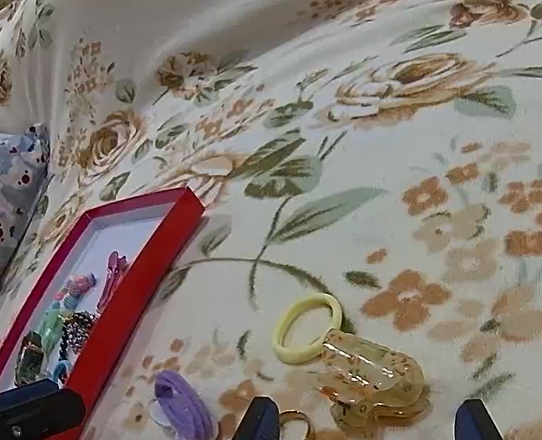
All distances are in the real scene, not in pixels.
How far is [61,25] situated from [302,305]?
753 millimetres

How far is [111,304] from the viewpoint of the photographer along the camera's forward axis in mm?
291

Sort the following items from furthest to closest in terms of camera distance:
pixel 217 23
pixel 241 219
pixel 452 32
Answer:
pixel 217 23
pixel 452 32
pixel 241 219

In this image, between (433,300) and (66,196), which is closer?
(433,300)

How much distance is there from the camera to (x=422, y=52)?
0.36 metres

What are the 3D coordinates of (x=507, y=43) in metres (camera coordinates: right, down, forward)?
(0.192, -0.164, 0.307)

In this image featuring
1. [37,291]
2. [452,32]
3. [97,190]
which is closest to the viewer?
[452,32]

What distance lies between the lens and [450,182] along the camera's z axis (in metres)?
0.23

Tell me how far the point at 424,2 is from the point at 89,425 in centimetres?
53.8

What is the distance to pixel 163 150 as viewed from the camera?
59.0cm

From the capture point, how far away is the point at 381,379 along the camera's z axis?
13.6 cm

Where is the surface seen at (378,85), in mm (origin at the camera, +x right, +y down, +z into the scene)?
(89, -121, 357)

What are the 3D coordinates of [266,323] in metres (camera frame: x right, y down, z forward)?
(-0.003, 0.056, 0.226)

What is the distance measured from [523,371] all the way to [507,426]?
0.02 m

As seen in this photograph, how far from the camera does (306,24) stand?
558 millimetres

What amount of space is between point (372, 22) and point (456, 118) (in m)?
0.27

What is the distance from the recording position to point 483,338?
14.6 centimetres

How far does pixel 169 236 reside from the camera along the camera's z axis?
33.7cm

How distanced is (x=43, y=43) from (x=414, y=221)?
2.690 ft

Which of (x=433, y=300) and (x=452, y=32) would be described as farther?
(x=452, y=32)

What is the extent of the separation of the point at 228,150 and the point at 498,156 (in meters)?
0.29

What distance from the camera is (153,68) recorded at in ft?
2.13
